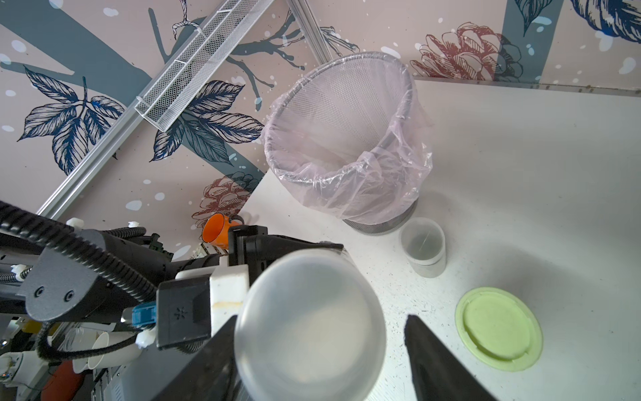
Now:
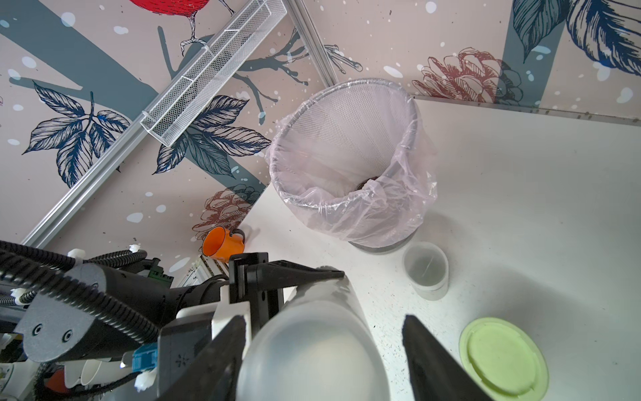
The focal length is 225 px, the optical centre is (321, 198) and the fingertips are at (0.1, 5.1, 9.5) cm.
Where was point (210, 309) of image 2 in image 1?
[209, 272]
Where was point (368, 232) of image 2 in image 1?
[365, 209]
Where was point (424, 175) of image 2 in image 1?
[419, 146]
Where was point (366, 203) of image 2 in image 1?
[360, 175]
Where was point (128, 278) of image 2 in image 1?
[128, 245]
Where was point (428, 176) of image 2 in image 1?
[423, 147]
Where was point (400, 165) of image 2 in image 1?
[394, 135]
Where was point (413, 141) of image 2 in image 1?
[408, 111]
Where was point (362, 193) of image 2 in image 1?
[356, 165]
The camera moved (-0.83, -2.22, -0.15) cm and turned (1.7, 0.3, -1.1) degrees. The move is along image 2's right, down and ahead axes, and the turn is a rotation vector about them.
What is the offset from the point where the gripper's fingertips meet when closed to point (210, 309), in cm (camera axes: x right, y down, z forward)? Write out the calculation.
Same point in image 1: (209, 272)
Lens distortion: small, but non-square pixels can throw off triangulation
Estimated depth ≈ 14.4 cm
Right of the camera ≈ -7.1 cm
Down from the camera ≈ 6.7 cm
Offset = (right, down, depth) - fingertips = (-7.1, 6.7, 14.4) - (0.1, 5.1, 9.5) = (-7.2, 1.6, 4.9) cm
Would the fingertips close on that exact spot? no
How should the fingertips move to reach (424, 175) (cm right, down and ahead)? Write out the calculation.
Same point in image 1: (419, 146)
Lens distortion: small, but non-square pixels can throw off triangulation
Estimated depth ≈ 28.1 cm
Right of the camera ≈ 12.9 cm
Down from the camera ≈ -2.6 cm
Offset = (right, down, depth) - fingertips = (12.9, -2.6, 28.1) - (0.1, 5.1, 9.5) = (12.8, -7.7, 18.6) cm
Would the fingertips close on that exact spot? no
